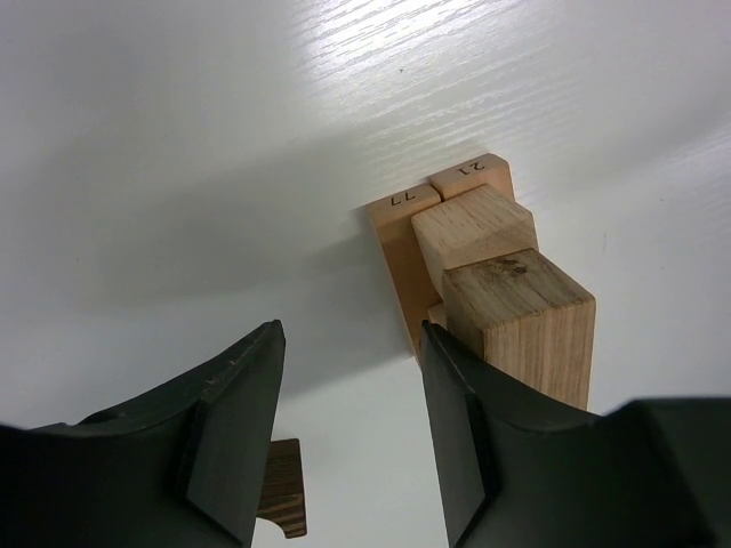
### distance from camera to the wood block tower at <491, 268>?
About 12.4 cm.

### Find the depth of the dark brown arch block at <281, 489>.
About 18.2 cm.

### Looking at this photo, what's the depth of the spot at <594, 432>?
About 4.0 cm.

